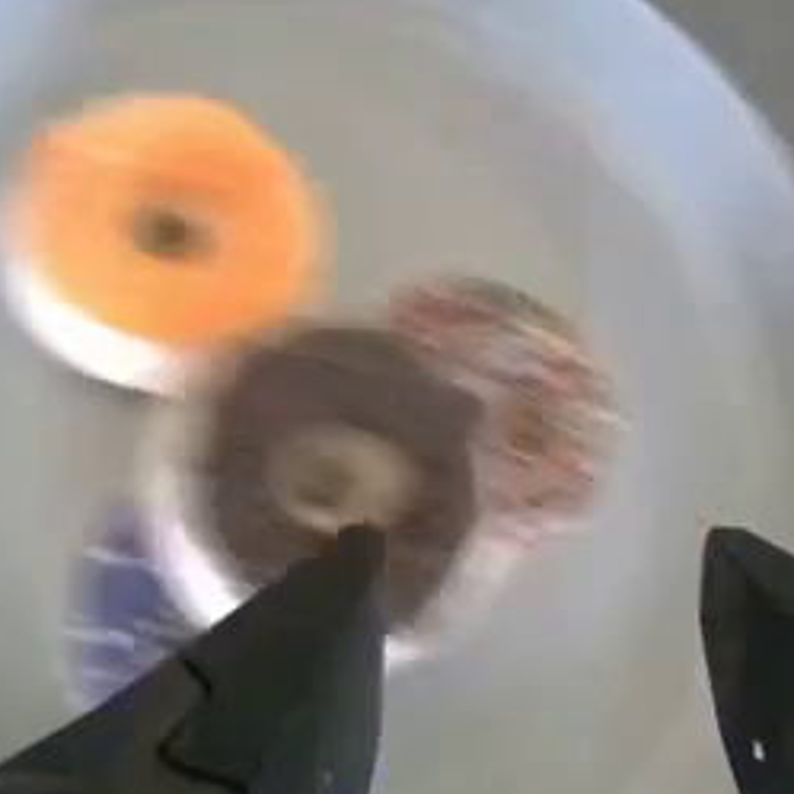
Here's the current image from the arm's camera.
Input: Would nudging the camera rightward bring the orange donut closer to the middle of the view?
Output: No.
Input: If the robot turned its wrist camera as little as possible so that the orange donut ended up dead centre, would it turn left or right?
Output: Left.
